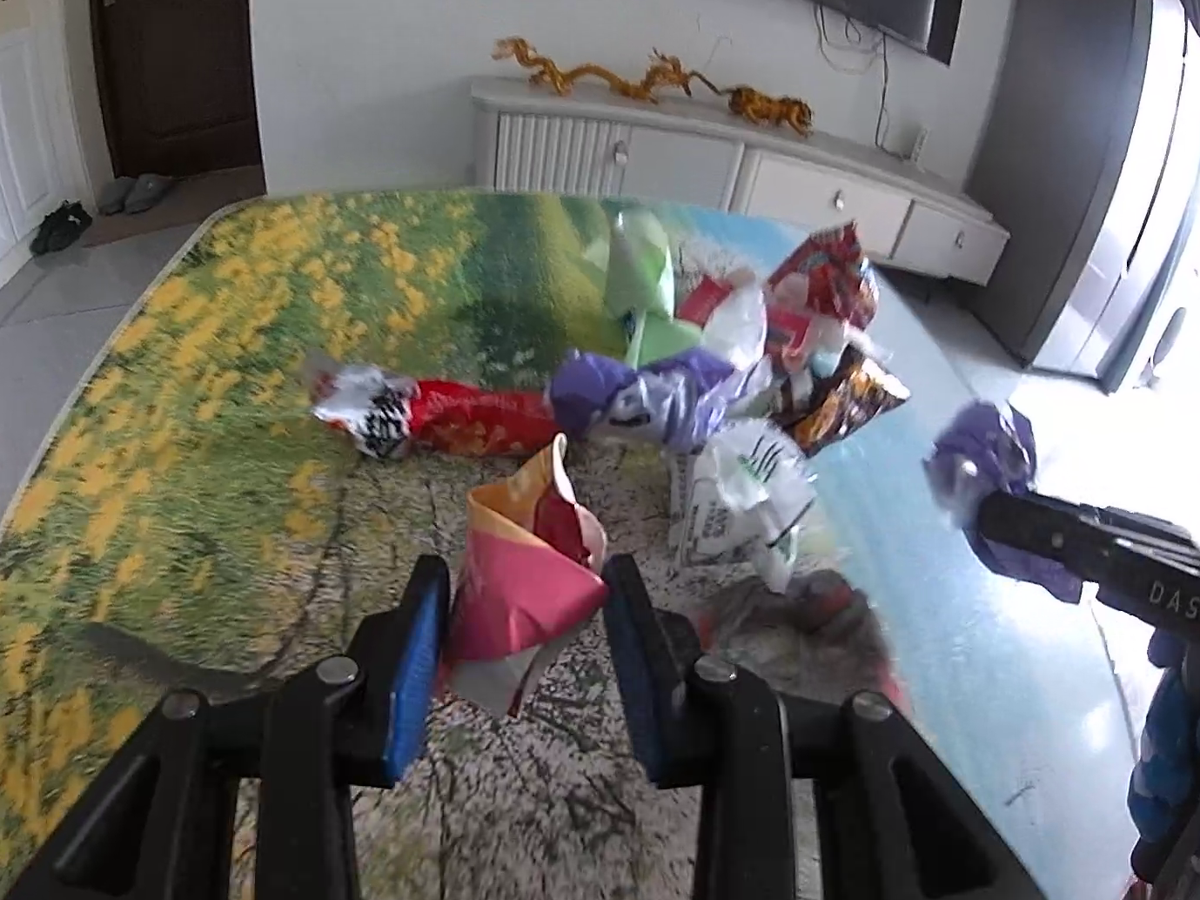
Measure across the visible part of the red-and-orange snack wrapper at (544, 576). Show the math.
Actual span ≈ 2.9 cm
Edges: (463, 564), (604, 586)
Span in pixels = √((604 − 463)² + (586 − 564)²) = 143 px
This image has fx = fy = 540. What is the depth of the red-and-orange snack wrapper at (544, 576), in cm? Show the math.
Distance from the camera = focal length × actual span ÷ span in pixels = 540 × 2.9 ÷ 143 = 11.0 cm
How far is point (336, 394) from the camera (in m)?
0.199
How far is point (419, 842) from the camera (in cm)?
11.5
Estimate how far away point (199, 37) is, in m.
1.294
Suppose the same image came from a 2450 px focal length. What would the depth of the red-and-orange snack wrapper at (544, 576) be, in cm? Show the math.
Distance from the camera = focal length × actual span ÷ span in pixels = 2450 × 2.9 ÷ 143 = 49.7 cm
